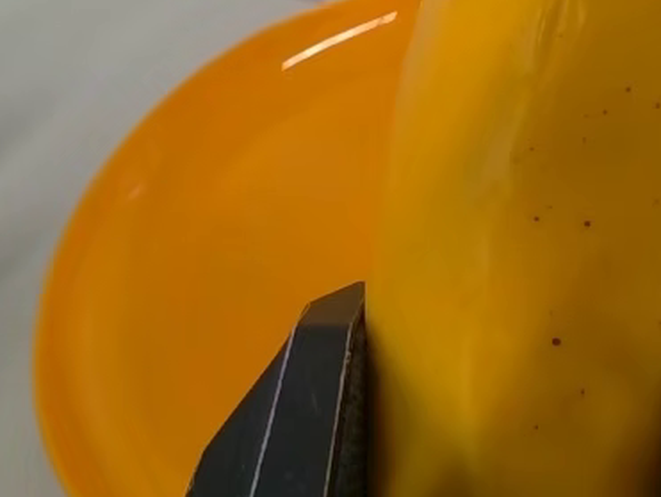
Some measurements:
the spot at (x=519, y=449) depth estimate ... 61 millimeters
the banana @ (x=538, y=284) z-depth ... 62 millimeters
distance camera to the spot at (x=595, y=339) ... 61 millimeters
depth of the spot at (x=613, y=289) ... 62 millimeters
